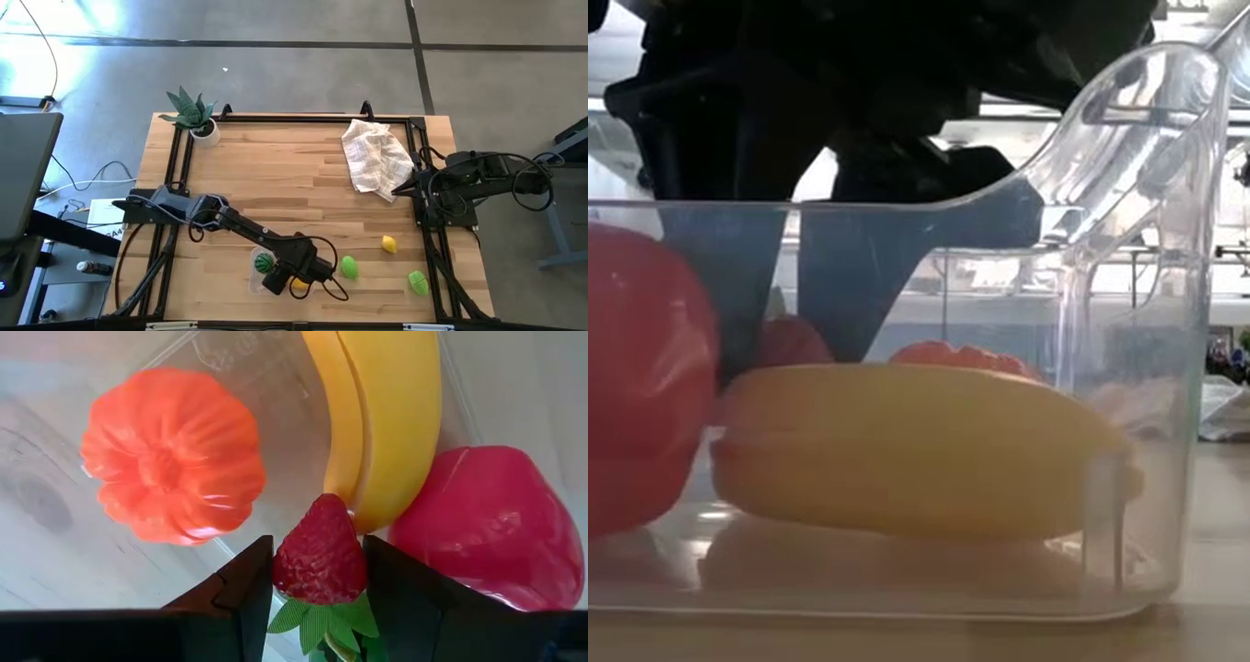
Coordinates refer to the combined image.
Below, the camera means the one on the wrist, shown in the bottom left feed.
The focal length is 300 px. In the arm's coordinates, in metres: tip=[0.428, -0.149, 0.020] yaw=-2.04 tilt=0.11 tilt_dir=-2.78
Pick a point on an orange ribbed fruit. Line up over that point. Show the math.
Orange ribbed fruit: pixel (170, 455)
Going straight down, the gripper lands at: (323, 551)
Offset right in the image ~ -0.044 m
Offset up in the image ~ 0.042 m
Image right, in the arm's axes = (cos(yaw), sin(yaw)) = (cos(-2.04), sin(-2.04)) = (-0.452, -0.892)
Image up, in the arm's axes = (-sin(yaw), cos(yaw)) = (0.892, -0.452)
Move = offset right * image right + offset up * image up = -0.044 * (-0.452, -0.892) + 0.042 * (0.892, -0.452) = (0.057, 0.020) m
Goal = tip + move = (0.428, -0.149) + (0.057, 0.020) = (0.485, -0.129) m
Length of the move = sqrt(0.057**2 + 0.020**2) = 0.060 m
Lined up before the move (within 0.02 m)? 0.060 >= 0.02, so no
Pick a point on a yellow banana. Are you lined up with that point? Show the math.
Yellow banana: pixel (386, 414)
Going straight down, the gripper lands at: (323, 551)
Offset right in the image ~ 0.012 m
Offset up in the image ~ 0.051 m
Image right, in the arm's axes = (cos(yaw), sin(yaw)) = (cos(-2.04), sin(-2.04)) = (-0.452, -0.892)
Image up, in the arm's axes = (-sin(yaw), cos(yaw)) = (0.892, -0.452)
Move = offset right * image right + offset up * image up = 0.012 * (-0.452, -0.892) + 0.051 * (0.892, -0.452) = (0.040, -0.034) m
Goal = tip + move = (0.428, -0.149) + (0.040, -0.034) = (0.468, -0.183) m
Length of the move = sqrt(0.040**2 + (-0.034)**2) = 0.052 m
Lined up (within 0.02 m)? 0.052 >= 0.02, so no
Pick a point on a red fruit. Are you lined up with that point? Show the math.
Red fruit: pixel (490, 529)
Going straight down, the gripper lands at: (323, 551)
Offset right in the image ~ 0.042 m
Offset up in the image ~ 0.021 m
Image right, in the arm's axes = (cos(yaw), sin(yaw)) = (cos(-2.04), sin(-2.04)) = (-0.452, -0.892)
Image up, in the arm's axes = (-sin(yaw), cos(yaw)) = (0.892, -0.452)
Move = offset right * image right + offset up * image up = 0.042 * (-0.452, -0.892) + 0.021 * (0.892, -0.452) = (0.000, -0.047) m
Goal = tip + move = (0.428, -0.149) + (0.000, -0.047) = (0.428, -0.196) m
Length of the move = sqrt(0.000**2 + (-0.047)**2) = 0.047 m
Lined up (within 0.02 m)? 0.047 >= 0.02, so no
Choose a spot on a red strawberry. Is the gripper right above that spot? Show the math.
Red strawberry: pixel (319, 559)
Going straight down, the gripper lands at: (323, 551)
Offset right in the image ~ -0.005 m
Offset up in the image ~ 0.013 m (as if seen from straight overhead; perspective puts the point's pixel below the landing spot)
Image right, in the arm's axes = (cos(yaw), sin(yaw)) = (cos(-2.04), sin(-2.04)) = (-0.452, -0.892)
Image up, in the arm's axes = (-sin(yaw), cos(yaw)) = (0.892, -0.452)
Move = offset right * image right + offset up * image up = -0.005 * (-0.452, -0.892) + 0.013 * (0.892, -0.452) = (0.014, -0.001) m
Goal = tip + move = (0.428, -0.149) + (0.014, -0.001) = (0.442, -0.150) m
Length of the move = sqrt(0.014**2 + (-0.001)**2) = 0.014 m
Lined up (within 0.02 m)? 0.014 < 0.02, so yes
